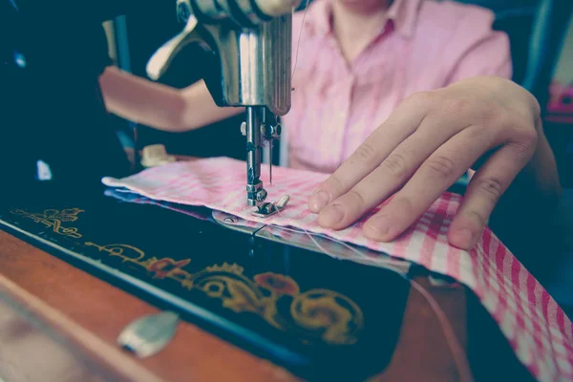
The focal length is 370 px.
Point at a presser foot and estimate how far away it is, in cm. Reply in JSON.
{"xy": [270, 207], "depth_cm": 19.3}
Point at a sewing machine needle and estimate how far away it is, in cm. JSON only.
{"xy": [270, 161], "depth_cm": 21.0}
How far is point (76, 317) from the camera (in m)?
0.130
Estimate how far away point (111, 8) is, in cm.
23.7
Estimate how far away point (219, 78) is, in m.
0.188
